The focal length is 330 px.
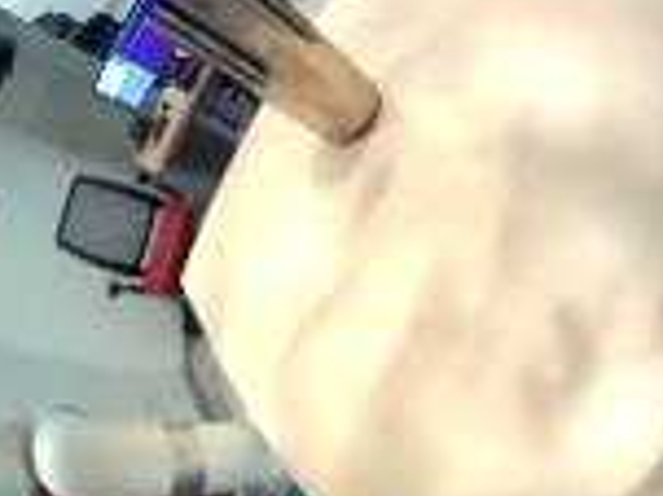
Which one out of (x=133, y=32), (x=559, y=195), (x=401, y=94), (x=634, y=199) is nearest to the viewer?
(x=634, y=199)

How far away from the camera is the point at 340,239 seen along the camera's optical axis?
0.34 m

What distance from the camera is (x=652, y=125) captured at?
0.477 feet

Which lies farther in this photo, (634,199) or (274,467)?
(274,467)

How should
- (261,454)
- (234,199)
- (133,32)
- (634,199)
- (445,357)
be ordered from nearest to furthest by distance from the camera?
(634,199)
(445,357)
(261,454)
(234,199)
(133,32)

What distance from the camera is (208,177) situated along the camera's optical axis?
232.7cm

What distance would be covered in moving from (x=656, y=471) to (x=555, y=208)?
183 mm

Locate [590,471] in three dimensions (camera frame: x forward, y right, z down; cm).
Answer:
(13.3, 14.4, 13.8)

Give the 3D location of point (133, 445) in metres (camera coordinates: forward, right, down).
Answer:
(0.302, -0.219, 0.207)

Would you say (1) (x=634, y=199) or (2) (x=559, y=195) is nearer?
(1) (x=634, y=199)

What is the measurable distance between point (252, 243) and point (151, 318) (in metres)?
2.23

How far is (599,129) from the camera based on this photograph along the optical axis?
0.17 meters

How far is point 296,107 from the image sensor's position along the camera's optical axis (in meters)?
0.33

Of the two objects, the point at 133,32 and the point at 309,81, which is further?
the point at 133,32

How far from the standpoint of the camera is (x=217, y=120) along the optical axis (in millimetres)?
2185

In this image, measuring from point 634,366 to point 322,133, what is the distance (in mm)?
357

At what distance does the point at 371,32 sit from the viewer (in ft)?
1.37

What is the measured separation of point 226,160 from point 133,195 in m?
0.77

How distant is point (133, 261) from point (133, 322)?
0.69 m

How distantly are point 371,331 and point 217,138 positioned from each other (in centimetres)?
227.8

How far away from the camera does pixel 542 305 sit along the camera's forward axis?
0.602ft

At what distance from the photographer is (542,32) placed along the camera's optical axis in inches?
8.76

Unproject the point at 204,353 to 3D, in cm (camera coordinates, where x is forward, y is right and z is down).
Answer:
(226.6, -91.2, 73.3)
